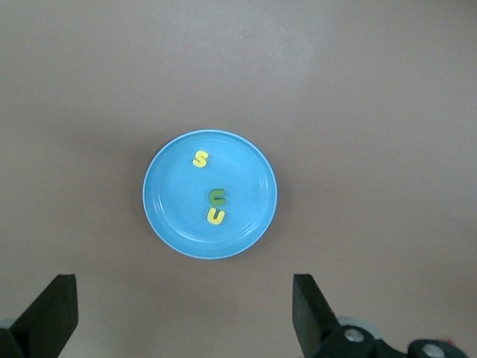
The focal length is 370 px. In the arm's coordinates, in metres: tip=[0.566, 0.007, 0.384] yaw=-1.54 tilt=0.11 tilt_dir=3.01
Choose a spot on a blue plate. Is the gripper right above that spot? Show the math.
Blue plate: pixel (209, 184)
Going straight down, the gripper lands at: (206, 135)
Offset right in the image: about 0.003 m
Offset up in the image: about -0.076 m
Image right, in the arm's axes = (cos(yaw), sin(yaw)) = (cos(-1.54), sin(-1.54)) = (0.031, -1.000)
Image up, in the arm's axes = (-sin(yaw), cos(yaw)) = (1.000, 0.031)
Move = offset right * image right + offset up * image up = 0.003 * (0.031, -1.000) + (-0.076) * (1.000, 0.031) = (-0.076, -0.005) m
Goal = tip + move = (0.566, 0.007) + (-0.076, -0.005) = (0.490, 0.002) m
Distance to move = sqrt((-0.076)^2 + (-0.005)^2) = 0.076 m
Lined up (within 0.02 m)? 0.076 >= 0.02, so no
